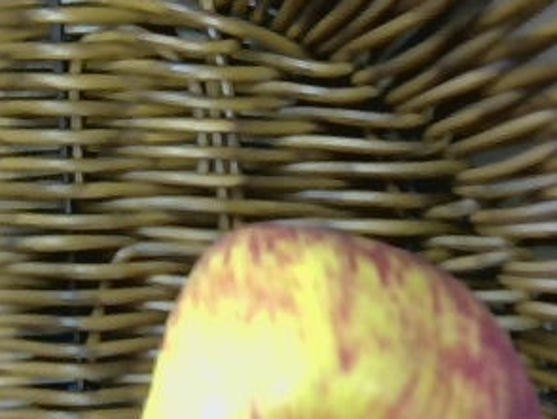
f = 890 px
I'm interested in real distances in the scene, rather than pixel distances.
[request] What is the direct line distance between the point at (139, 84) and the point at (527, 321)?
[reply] It's about 9.2 centimeters.
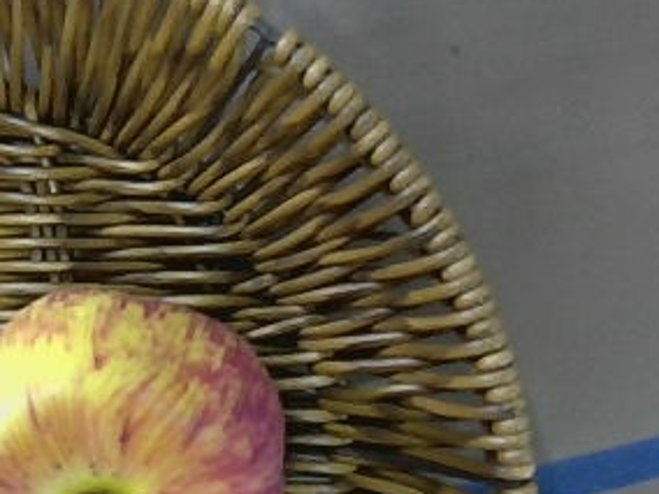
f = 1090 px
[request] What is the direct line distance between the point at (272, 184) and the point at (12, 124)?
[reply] It's about 5.9 centimeters.
